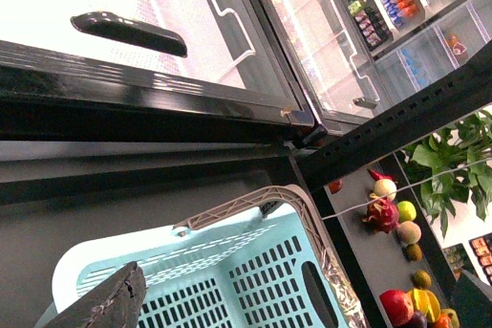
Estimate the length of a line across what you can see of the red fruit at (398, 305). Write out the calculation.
True size ≈ 9.6 cm
Opposite edges: (391, 290), (406, 322)
Size in pixels = √((406 - 391)² + (322 - 290)²) = 35 px
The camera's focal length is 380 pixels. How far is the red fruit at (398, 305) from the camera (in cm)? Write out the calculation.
Depth = focal length · true size / size in pixels = 380 · 9.6 / 35 = 104.2 cm
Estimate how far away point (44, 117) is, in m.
0.39
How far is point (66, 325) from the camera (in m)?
0.07
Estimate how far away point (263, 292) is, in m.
0.63
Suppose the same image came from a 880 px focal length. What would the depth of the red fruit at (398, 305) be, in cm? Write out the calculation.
Depth = focal length · true size / size in pixels = 880 · 9.6 / 35 = 241.4 cm
